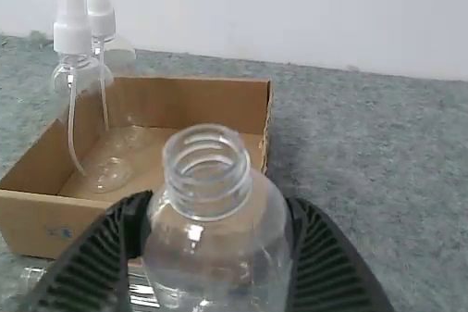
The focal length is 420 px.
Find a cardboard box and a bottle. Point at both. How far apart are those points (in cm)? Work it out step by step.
Cardboard box: at (42, 206), depth ≈ 23.3 cm
Bottle: at (216, 261), depth ≈ 10.9 cm
Gap in the image plane ≈ 10.3 cm
Depth gap = 23.3 − 10.9 = 12.4 cm
Distance = √(gap in the image plane² + depth gap²) = √(10.3² + 12.4²) = 16.1 cm
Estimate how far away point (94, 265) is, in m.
0.092
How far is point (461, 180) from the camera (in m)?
0.311
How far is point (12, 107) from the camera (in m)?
0.423
